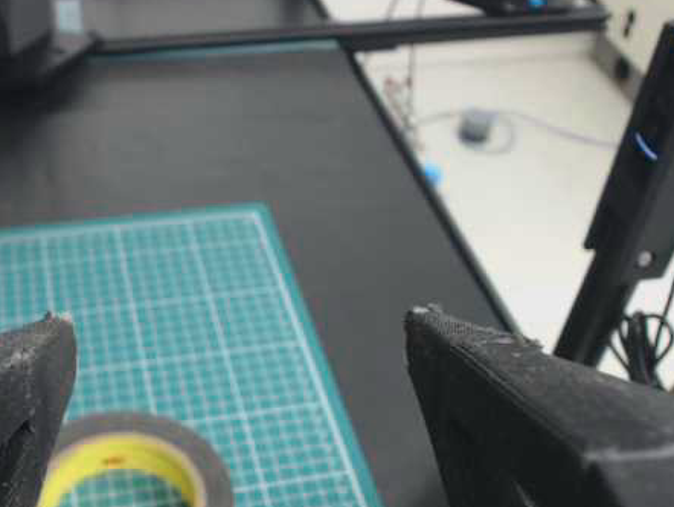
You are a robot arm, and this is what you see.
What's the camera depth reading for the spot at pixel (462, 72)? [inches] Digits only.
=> 97.0
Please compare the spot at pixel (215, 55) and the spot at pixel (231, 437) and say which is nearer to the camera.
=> spot at pixel (231, 437)
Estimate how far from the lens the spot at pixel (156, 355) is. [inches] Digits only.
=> 22.8
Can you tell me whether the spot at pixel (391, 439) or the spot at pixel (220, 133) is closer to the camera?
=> spot at pixel (391, 439)
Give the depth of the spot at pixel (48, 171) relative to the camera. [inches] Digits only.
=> 27.7
